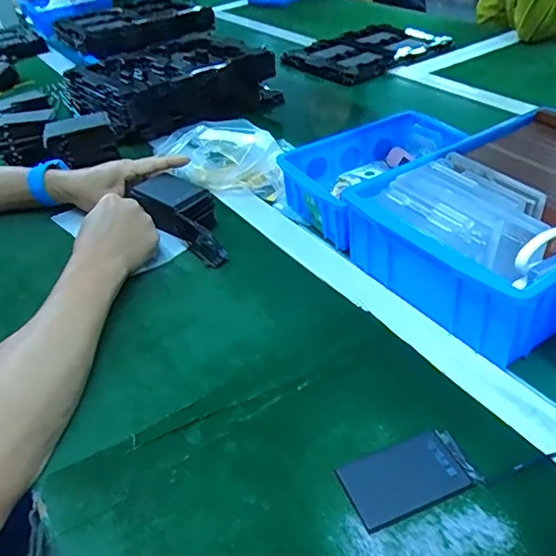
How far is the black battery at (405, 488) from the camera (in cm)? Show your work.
Edges: (351, 504), (456, 456)
Actual size ~ 7.7 cm
Size in pixels = sqrt((456 - 351)**2 + (504 - 456)**2) = 115 px
Focal length ~ 550 px
Depth = focal length * actual size / size in pixels = 550 * 7.7 / 115 = 36.8 cm
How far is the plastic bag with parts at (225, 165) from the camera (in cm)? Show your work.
Edges: (153, 149), (280, 168)
Actual size ~ 16.1 cm
Size in pixels = sqrt((280 - 153)**2 + (168 - 149)**2) = 128 px
Depth = focal length * actual size / size in pixels = 550 * 16.1 / 128 = 69.2 cm
